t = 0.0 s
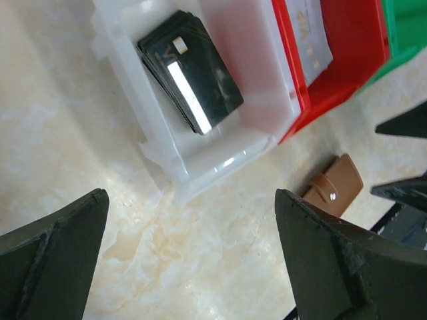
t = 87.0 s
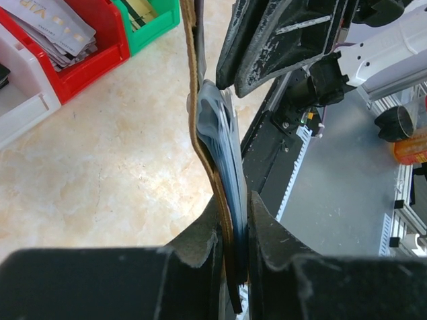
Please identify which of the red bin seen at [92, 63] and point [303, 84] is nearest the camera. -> red bin seen at [92, 63]
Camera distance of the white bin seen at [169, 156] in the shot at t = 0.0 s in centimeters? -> 19.4
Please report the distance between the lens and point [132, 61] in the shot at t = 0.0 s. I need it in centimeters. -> 17.1
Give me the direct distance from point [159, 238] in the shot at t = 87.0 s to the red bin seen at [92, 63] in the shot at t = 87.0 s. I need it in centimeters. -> 24.6
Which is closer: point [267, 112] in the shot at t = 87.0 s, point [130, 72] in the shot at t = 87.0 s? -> point [130, 72] in the shot at t = 87.0 s
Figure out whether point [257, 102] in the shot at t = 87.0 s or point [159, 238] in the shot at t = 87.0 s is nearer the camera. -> point [159, 238] in the shot at t = 87.0 s
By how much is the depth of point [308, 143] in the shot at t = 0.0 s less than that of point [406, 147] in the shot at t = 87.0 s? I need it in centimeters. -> 47.3
